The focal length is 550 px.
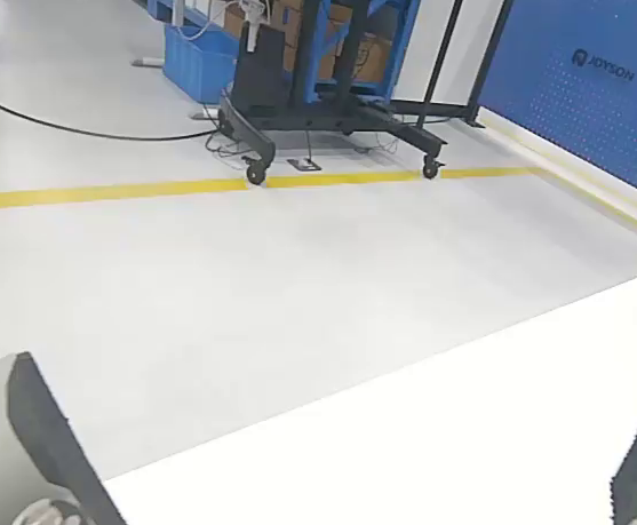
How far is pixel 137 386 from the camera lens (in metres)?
1.17

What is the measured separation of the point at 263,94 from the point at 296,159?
300 mm

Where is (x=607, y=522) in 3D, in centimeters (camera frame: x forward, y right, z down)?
(33.8, 20.1, 17.7)

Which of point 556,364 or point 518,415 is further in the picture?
point 556,364

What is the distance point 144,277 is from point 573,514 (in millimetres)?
1353

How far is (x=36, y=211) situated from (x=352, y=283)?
953 millimetres

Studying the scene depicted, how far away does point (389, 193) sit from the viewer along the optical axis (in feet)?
7.99

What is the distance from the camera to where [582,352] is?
1.721 feet

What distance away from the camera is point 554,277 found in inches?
84.09

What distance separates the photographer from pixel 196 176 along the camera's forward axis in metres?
2.15

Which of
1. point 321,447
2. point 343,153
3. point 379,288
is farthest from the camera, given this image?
point 343,153

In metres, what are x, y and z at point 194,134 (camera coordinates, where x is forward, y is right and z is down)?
(2.485, -0.516, -0.528)

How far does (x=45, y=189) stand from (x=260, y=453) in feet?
5.72

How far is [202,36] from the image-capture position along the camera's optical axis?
292.7 cm

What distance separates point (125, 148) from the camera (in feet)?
7.34

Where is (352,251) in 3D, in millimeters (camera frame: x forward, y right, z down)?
(1914, 118, -37)

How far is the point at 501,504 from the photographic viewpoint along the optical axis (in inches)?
12.88

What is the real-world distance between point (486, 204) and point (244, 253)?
4.558ft

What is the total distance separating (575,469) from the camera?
37.6 cm

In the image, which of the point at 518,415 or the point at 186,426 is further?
the point at 186,426

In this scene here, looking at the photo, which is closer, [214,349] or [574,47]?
[214,349]

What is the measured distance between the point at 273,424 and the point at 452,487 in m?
0.12

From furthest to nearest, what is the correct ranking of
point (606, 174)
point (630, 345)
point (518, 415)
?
1. point (606, 174)
2. point (630, 345)
3. point (518, 415)
